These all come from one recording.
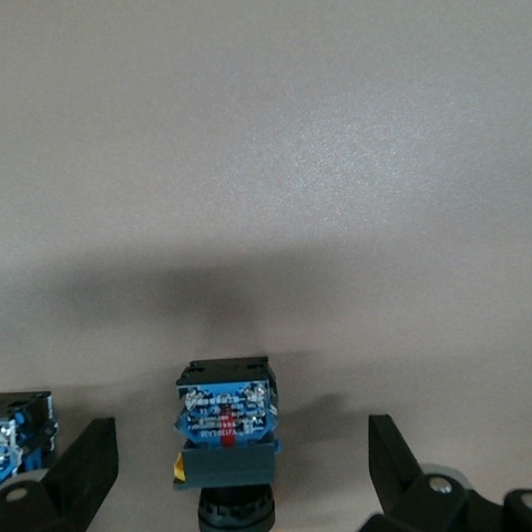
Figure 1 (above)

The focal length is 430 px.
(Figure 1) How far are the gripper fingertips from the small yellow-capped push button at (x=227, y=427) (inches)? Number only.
0.4

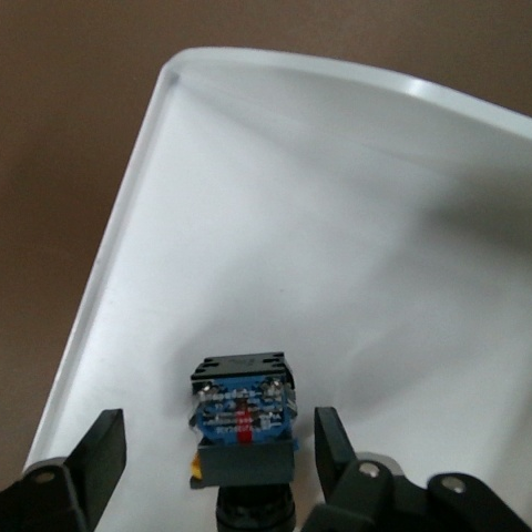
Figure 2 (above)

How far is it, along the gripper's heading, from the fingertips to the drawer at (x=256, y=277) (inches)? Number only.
0.8

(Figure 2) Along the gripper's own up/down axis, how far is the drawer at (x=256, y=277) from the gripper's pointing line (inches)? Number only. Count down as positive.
-2.1

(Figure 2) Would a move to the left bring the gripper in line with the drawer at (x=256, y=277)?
No.

